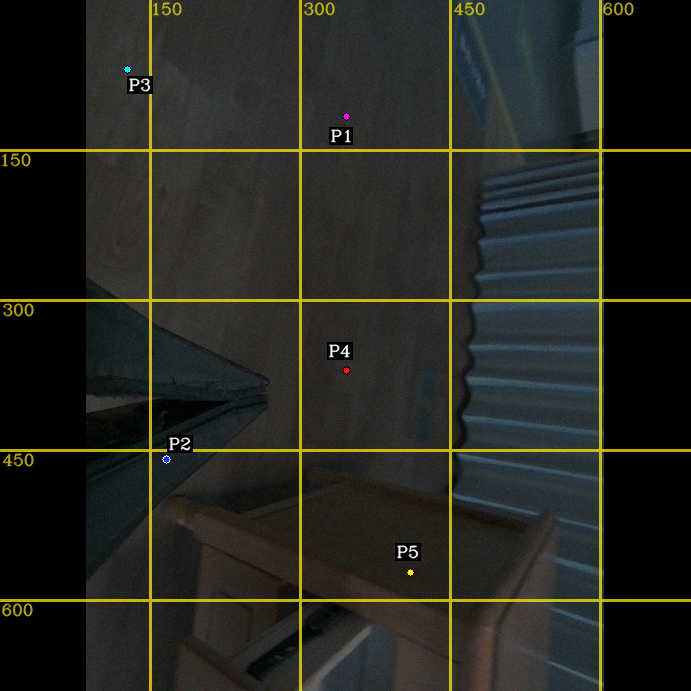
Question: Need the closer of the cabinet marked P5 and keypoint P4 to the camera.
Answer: the cabinet marked P5

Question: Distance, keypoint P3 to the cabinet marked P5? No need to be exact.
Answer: 78 cm

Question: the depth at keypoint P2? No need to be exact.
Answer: 7 cm

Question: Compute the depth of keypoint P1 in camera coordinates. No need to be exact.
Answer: 109 cm

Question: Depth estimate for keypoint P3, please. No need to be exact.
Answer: 61 cm

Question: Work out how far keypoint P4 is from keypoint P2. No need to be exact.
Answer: 108 cm

